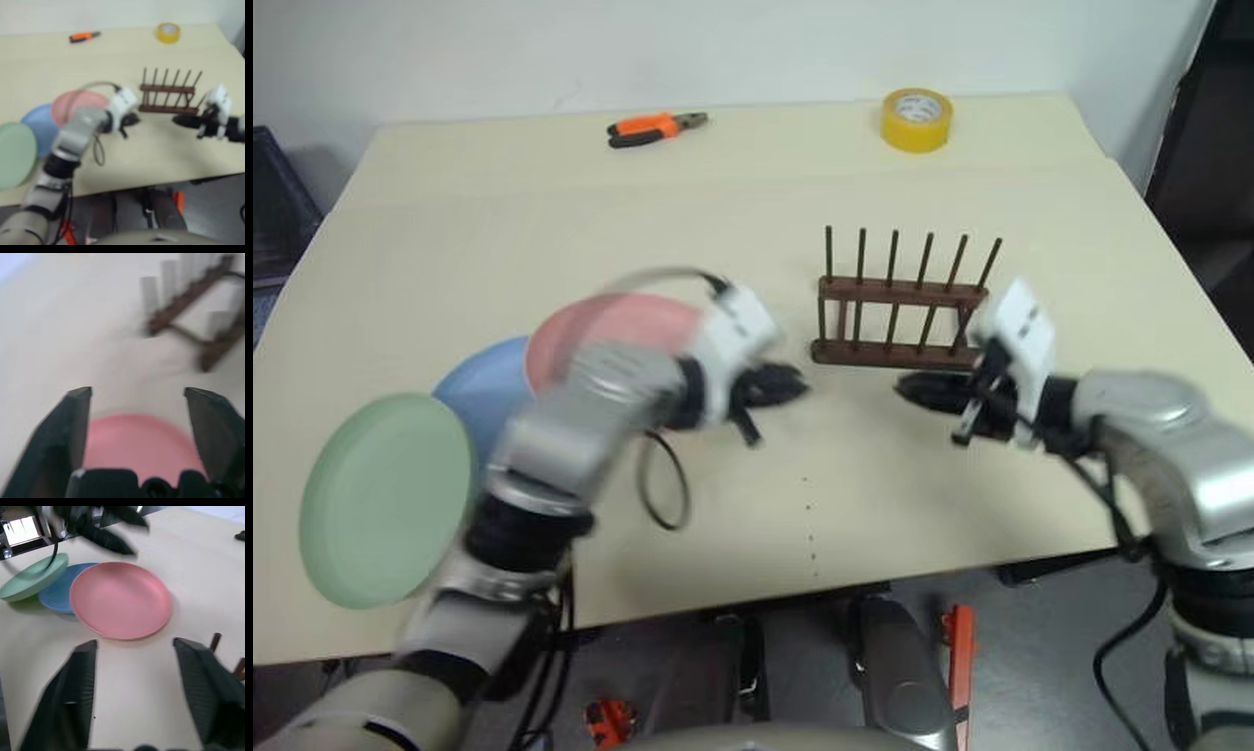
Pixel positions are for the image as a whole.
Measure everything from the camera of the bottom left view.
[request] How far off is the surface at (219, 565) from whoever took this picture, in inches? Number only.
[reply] 18.2
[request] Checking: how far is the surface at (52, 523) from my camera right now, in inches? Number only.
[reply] 10.2
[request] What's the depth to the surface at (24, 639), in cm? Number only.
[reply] 35.4
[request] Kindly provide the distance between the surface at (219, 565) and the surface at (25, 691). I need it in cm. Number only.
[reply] 46.4
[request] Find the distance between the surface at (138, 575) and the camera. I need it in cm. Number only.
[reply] 41.7
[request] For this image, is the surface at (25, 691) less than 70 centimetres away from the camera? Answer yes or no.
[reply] yes
